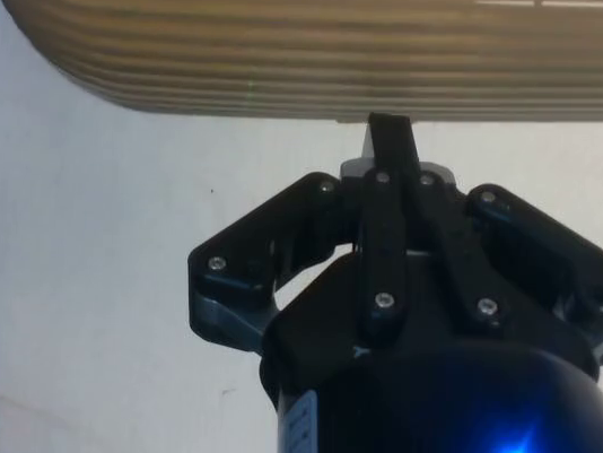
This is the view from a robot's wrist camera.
Please report the distance between the lens and the spot at pixel x=283, y=186. Give it in meters.
Answer: 0.525 m
Please report the distance between the lens and the spot at pixel x=428, y=127. Give it in meters.
Answer: 0.501 m
Please report the distance between the lens and the spot at pixel x=68, y=304. Give it in meters.
Answer: 0.583 m
Please report the distance between the lens and the spot at pixel x=201, y=206. Give it in meters.
Answer: 0.533 m
Please report the distance between the lens and the spot at pixel x=20, y=225. Give it in meters.
Answer: 0.541 m
Please report the distance between the lens and the spot at pixel x=192, y=167. Give it in meters.
Answer: 0.516 m
Please report the distance between the lens and the spot at pixel x=206, y=383. Give it in meters.
Answer: 0.634 m
What's the distance between the spot at pixel x=428, y=127 and the spot at pixel x=192, y=167, in meters?
Answer: 0.176 m
